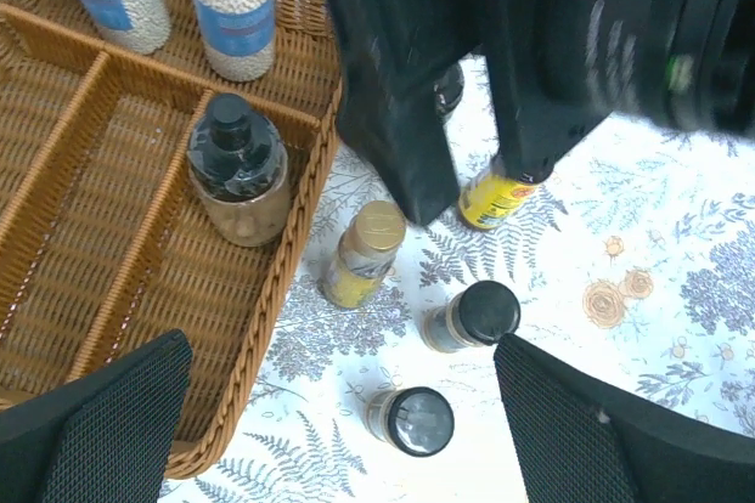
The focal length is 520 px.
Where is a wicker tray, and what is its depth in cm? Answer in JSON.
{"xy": [32, 250], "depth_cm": 38.4}
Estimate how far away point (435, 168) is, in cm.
17.8
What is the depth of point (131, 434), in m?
0.108
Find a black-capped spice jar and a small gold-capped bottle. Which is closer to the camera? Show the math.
Black-capped spice jar: at (472, 322), depth ≈ 33.0 cm
Small gold-capped bottle: at (376, 232), depth ≈ 28.3 cm
Comparison: 28.3 < 33.0
Closer: small gold-capped bottle
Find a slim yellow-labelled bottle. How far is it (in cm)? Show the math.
Position in the image: (494, 195)
Endpoints: (475, 177), (513, 212)
Span in the image = √((513 - 475)² + (212 - 177)²) = 52 px
Actual span ≈ 3.9 cm
Distance = focal length × actual span / span in the image = 520 × 3.9 / 52 = 39.0 cm
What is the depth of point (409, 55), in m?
0.143
